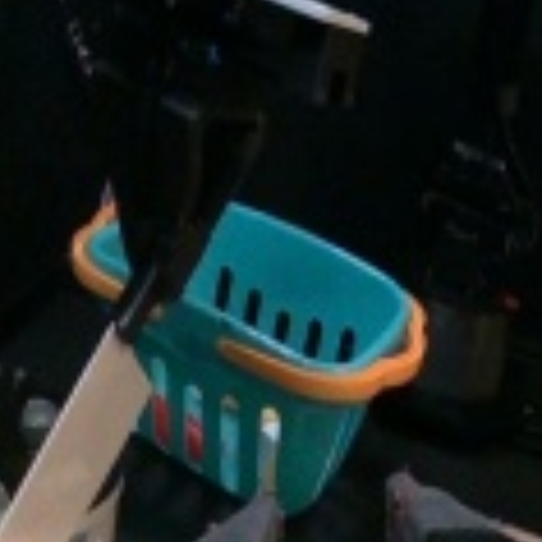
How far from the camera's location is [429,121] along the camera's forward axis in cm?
83.7

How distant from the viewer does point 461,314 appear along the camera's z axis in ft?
2.20

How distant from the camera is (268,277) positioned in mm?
674

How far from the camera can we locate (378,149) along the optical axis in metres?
0.86

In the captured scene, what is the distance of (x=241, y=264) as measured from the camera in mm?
684
